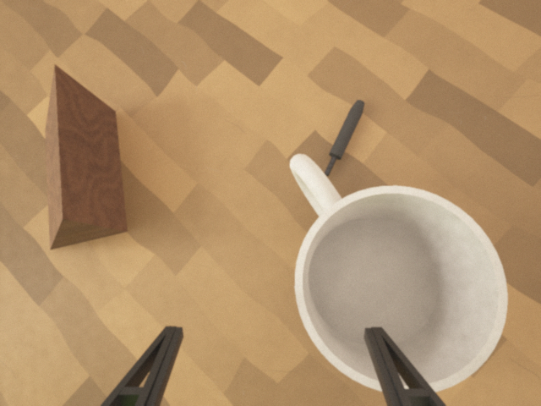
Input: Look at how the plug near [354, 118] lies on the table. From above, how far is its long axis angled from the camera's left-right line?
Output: Around 64 degrees.
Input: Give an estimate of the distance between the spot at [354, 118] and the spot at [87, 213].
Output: Around 174 mm.
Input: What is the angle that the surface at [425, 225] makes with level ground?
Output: Around 90 degrees.
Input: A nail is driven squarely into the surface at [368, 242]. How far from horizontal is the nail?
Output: Around 90 degrees.
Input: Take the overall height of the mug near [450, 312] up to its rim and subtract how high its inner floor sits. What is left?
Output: Around 65 mm.
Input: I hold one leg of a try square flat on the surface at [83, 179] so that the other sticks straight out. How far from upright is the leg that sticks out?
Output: Around 90 degrees.
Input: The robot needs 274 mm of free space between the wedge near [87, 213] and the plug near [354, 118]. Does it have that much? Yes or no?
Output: No.
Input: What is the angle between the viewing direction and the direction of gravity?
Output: Around 15 degrees.
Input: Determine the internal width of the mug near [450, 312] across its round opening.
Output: Around 74 mm.
